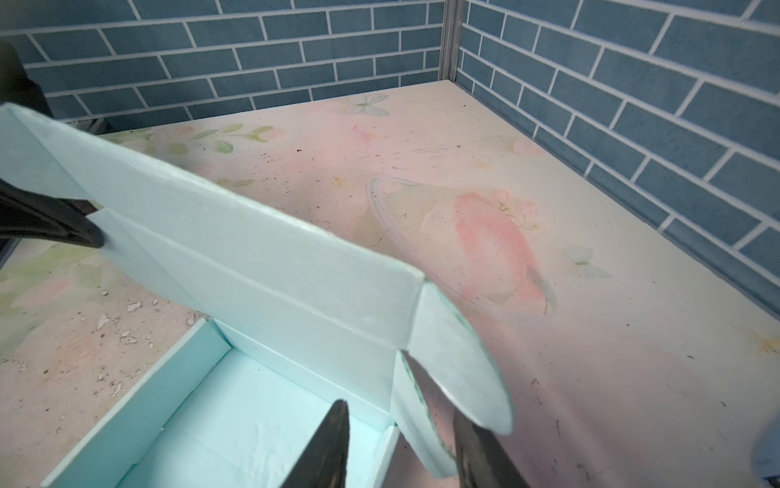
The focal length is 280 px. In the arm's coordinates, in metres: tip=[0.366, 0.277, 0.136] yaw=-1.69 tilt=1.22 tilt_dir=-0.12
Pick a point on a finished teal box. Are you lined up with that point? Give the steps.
Finished teal box: pixel (318, 309)
Going straight down, the gripper lands at: (390, 458)
Error right in the image ≈ -0.029 m
Error up in the image ≈ 0.030 m
Image right, in the arm's axes = (cos(yaw), sin(yaw)) = (cos(-1.69), sin(-1.69)) = (-0.119, -0.993)
Image up, in the arm's axes = (-sin(yaw), cos(yaw)) = (0.993, -0.119)
Move = error right × image right + error up × image up = -0.029 × (-0.119, -0.993) + 0.030 × (0.993, -0.119) = (0.033, 0.025) m
Target = tip + move = (0.366, 0.277) + (0.033, 0.025) = (0.399, 0.302) m
Distance to move = √(0.033² + 0.025²) = 0.041 m
Lined up (within 0.02 m)? 0.041 ≥ 0.02, so no
